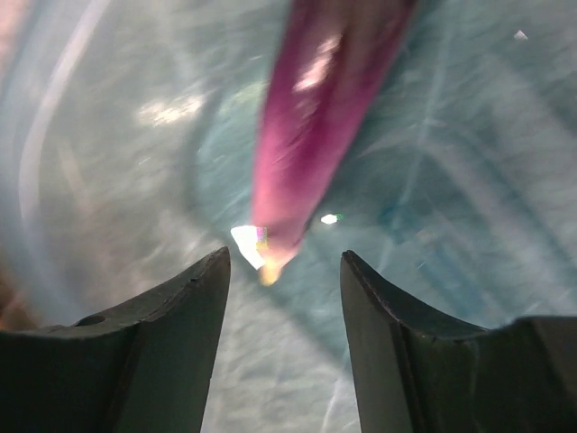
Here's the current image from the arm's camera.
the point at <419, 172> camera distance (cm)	17
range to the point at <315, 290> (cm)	21
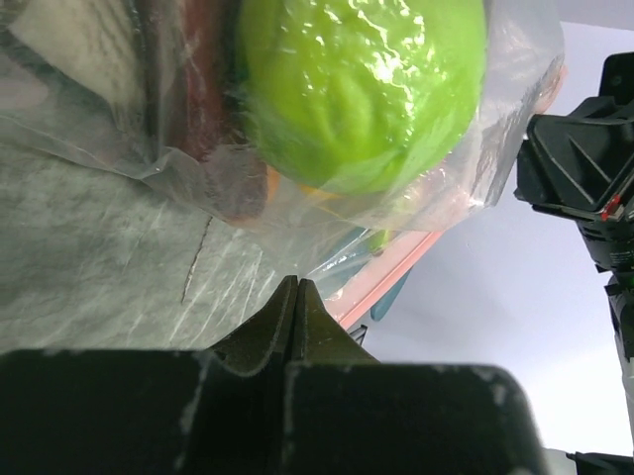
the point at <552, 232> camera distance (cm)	74
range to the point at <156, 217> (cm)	19
